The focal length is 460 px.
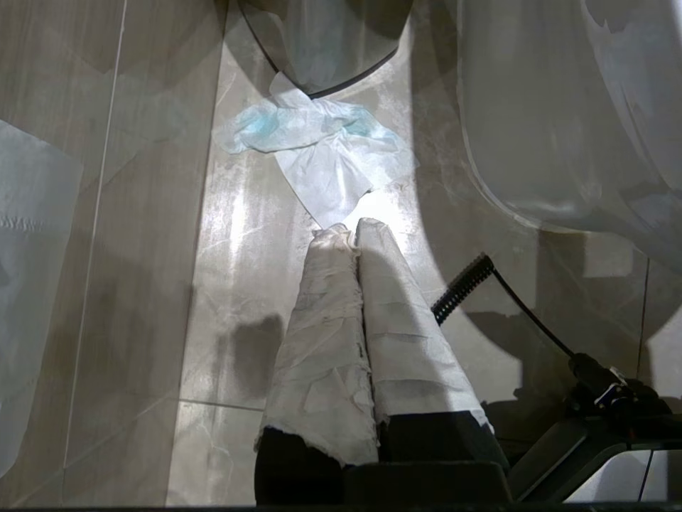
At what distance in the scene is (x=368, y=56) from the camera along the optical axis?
22.77 inches

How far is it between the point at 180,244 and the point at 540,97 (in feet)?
1.44

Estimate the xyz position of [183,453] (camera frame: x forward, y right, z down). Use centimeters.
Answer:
(58.6, -22.0, 27.3)

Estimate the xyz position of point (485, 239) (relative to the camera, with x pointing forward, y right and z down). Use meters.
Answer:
(0.648, 0.201, -0.024)

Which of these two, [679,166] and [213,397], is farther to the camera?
[213,397]

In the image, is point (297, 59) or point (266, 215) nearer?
point (297, 59)

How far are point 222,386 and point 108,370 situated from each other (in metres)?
0.23

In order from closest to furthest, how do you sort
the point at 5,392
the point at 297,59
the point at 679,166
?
the point at 5,392 → the point at 679,166 → the point at 297,59

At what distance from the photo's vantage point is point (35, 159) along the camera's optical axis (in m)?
0.13

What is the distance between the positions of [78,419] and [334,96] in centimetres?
49.6

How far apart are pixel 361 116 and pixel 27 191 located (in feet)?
1.78

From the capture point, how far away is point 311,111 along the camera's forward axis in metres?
0.61

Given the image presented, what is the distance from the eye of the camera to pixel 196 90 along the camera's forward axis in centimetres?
53.9

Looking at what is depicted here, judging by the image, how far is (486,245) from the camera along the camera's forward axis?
0.65 m

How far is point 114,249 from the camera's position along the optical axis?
1.228 feet

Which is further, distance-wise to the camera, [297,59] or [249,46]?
[249,46]

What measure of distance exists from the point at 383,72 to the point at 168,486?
658 millimetres

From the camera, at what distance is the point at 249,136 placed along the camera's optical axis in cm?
61.7

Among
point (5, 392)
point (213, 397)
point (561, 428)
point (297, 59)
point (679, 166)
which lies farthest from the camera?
point (213, 397)

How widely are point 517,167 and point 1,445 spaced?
0.58m

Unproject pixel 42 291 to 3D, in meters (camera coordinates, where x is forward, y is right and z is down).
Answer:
(0.146, -0.107, 0.012)

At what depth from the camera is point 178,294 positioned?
545 mm

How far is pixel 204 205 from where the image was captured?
0.61 metres
